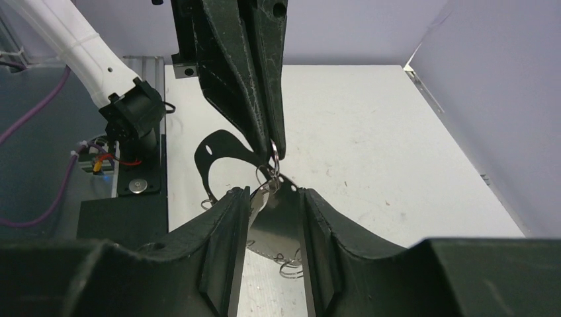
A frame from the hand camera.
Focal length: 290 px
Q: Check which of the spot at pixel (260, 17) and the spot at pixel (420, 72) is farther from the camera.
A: spot at pixel (420, 72)
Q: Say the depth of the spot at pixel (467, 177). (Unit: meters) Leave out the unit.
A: 0.671
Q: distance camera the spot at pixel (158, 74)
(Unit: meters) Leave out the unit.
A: 0.681
